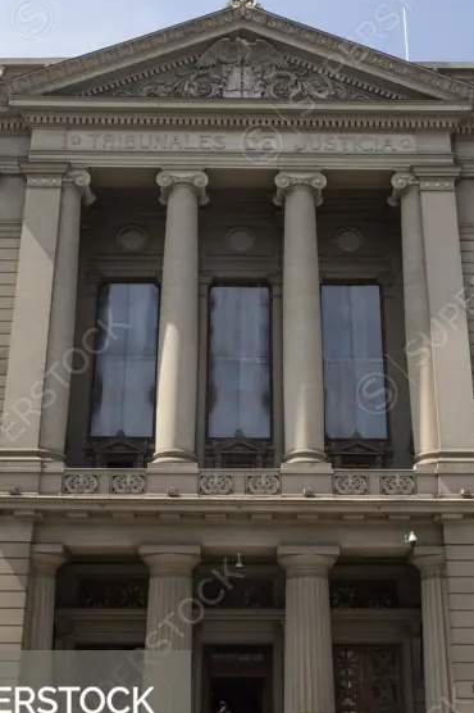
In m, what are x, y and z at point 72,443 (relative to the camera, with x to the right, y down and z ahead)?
(-5.33, 2.78, 32.25)

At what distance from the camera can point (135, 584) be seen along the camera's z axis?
3150 centimetres

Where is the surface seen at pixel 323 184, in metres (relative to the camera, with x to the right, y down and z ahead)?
(2.84, -5.66, 31.99)

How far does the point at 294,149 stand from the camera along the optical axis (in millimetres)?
32251

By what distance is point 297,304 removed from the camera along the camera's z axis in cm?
3029

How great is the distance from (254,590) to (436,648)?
6.45m

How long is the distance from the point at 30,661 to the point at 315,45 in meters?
21.2

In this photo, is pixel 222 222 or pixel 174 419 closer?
pixel 174 419

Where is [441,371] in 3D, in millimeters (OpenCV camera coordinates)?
(6136, 428, 29547)

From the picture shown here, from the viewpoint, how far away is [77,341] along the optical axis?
3321cm

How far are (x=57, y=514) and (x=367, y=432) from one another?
34.2 ft

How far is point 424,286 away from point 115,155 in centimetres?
1093

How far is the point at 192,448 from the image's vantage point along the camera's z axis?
29311 mm

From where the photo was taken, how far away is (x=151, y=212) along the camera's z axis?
34.9m

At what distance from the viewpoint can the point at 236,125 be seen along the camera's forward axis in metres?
32.4

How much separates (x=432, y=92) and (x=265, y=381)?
11.1 metres

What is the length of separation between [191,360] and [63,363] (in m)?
3.89

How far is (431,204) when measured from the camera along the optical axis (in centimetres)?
3167

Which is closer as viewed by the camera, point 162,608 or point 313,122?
point 162,608

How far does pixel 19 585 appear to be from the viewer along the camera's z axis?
89.6ft

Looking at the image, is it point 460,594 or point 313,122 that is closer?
point 460,594
